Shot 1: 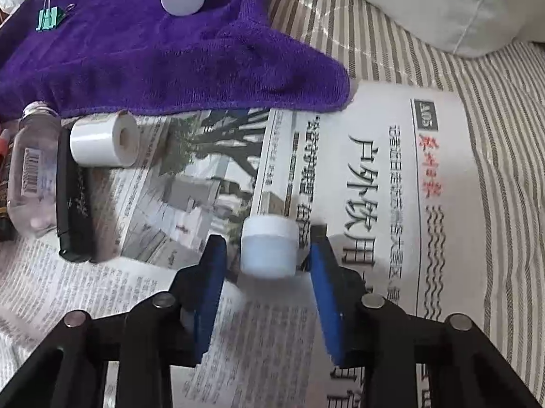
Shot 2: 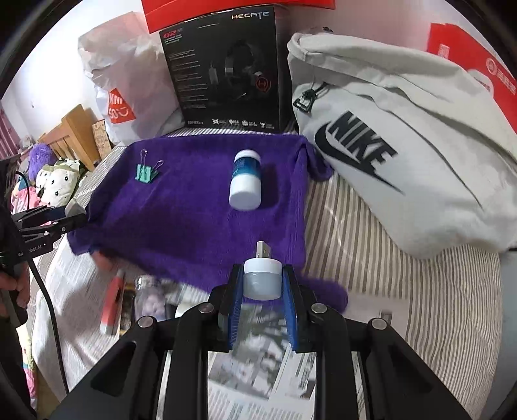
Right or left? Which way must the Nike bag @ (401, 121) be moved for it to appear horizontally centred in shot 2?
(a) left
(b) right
a
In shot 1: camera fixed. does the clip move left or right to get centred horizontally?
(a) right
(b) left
a
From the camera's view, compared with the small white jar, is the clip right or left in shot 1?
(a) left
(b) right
a
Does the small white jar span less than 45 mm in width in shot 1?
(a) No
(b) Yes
b
